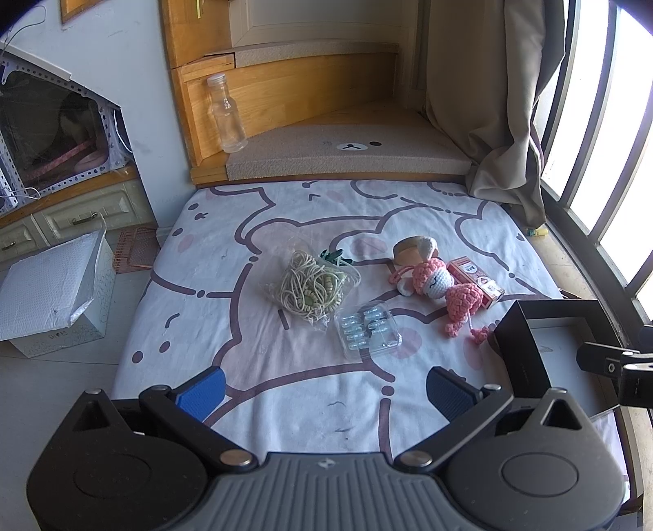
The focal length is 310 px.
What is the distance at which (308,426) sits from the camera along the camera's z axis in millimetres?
299

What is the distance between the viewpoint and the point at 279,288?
39.5 centimetres

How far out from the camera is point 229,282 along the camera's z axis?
1.401 ft

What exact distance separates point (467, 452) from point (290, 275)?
348 mm

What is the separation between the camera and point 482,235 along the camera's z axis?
0.511 metres

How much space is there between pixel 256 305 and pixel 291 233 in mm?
157

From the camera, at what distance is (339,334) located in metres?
0.370

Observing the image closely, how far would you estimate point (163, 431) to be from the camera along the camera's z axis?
0.075 m

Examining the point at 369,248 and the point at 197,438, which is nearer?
the point at 197,438

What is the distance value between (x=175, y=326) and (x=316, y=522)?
0.393 m

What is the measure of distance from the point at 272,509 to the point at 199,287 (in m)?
0.420

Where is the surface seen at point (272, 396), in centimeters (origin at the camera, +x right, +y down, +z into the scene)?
(-5.9, 10.7, 32.1)

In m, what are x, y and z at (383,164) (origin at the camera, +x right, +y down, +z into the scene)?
(0.120, -0.279, 0.586)

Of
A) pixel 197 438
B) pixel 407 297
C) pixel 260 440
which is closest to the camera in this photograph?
pixel 197 438

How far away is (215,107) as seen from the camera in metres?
0.506

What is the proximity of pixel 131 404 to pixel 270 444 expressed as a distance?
23.3 cm

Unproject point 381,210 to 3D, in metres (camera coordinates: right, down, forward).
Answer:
(0.103, -0.163, 0.543)

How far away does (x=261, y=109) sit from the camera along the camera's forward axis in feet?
2.019

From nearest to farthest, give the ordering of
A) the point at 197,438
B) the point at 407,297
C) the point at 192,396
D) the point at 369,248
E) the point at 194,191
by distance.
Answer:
the point at 197,438 < the point at 192,396 < the point at 407,297 < the point at 369,248 < the point at 194,191

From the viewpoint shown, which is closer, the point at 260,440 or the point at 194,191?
the point at 260,440

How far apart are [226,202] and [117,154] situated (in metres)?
0.316

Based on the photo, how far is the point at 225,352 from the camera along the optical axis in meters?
0.355
